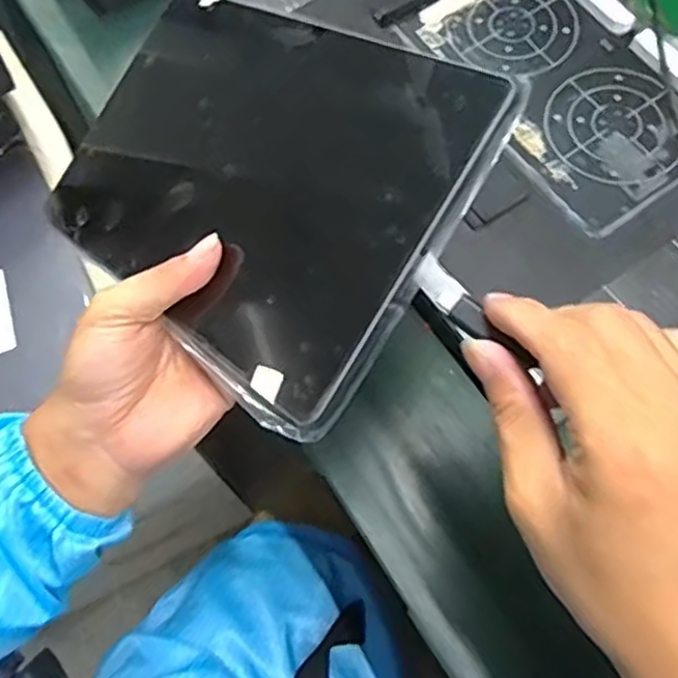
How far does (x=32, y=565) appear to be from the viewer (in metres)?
0.36

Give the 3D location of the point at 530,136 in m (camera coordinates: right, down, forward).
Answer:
(0.123, -0.131, 0.459)

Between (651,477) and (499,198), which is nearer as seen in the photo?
(651,477)

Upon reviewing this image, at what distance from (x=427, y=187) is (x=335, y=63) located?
91mm

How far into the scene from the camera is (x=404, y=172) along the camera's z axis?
306 millimetres

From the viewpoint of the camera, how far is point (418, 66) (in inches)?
12.39

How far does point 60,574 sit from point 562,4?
1.563ft

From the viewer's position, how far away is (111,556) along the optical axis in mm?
884

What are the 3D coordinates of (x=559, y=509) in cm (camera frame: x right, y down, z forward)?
(7.4, 5.7, 24.8)

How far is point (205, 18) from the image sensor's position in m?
0.41

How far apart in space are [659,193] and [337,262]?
245 mm

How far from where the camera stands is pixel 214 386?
375 mm

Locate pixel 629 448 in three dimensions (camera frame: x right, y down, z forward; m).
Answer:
(0.091, 0.034, 0.230)

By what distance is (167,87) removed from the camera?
1.349 ft

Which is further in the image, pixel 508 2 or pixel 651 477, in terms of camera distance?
pixel 508 2

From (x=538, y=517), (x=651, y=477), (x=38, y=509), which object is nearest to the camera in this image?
(x=651, y=477)

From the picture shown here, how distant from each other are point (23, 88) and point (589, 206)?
20.78 inches

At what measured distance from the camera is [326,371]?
11.89 inches

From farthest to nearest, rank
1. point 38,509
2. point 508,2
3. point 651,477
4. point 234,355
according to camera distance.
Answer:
point 508,2, point 38,509, point 234,355, point 651,477

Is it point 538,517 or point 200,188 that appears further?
point 200,188

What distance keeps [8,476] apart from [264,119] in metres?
0.22

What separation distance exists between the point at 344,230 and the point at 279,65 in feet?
0.36

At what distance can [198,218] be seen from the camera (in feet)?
1.21
